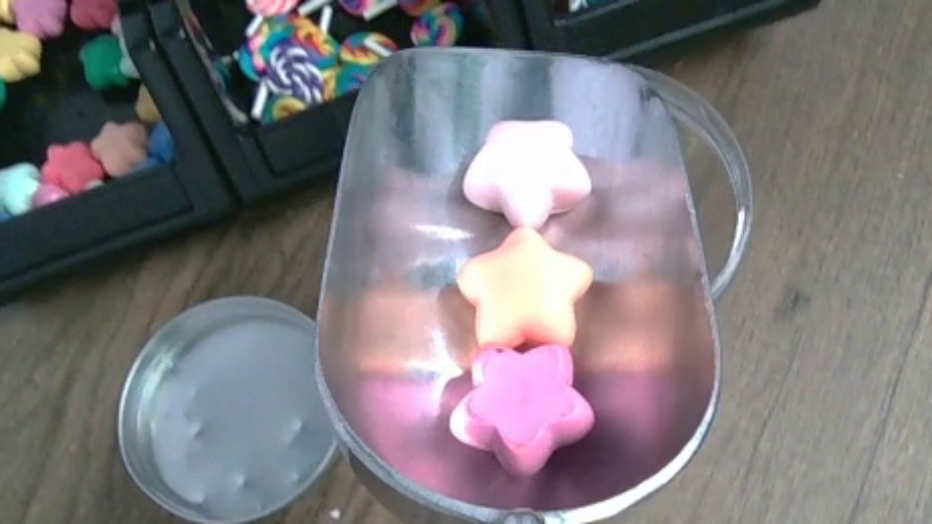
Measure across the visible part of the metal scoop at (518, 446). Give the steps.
Physical size ≈ 4.6 cm
Edges: (329, 411), (674, 475)
Apparent size = √((674 - 329)² + (475 - 411)²) = 351 px
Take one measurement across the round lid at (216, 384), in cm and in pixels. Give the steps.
Physical size ≈ 8.7 cm
Edges: (201, 304), (242, 522)
Apparent size = √((242 - 201)² + (522 - 304)²) = 222 px
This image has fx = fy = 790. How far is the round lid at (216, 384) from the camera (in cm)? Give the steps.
Distance from the camera = focal length · physical size / apparent size = 790 · 8.7 / 222 = 31.0 cm
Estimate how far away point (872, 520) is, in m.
0.285
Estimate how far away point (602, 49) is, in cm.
30.1
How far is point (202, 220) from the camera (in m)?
0.292
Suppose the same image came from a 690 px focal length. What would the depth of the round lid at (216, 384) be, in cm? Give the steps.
Distance from the camera = focal length · physical size / apparent size = 690 · 8.7 / 222 = 27.0 cm
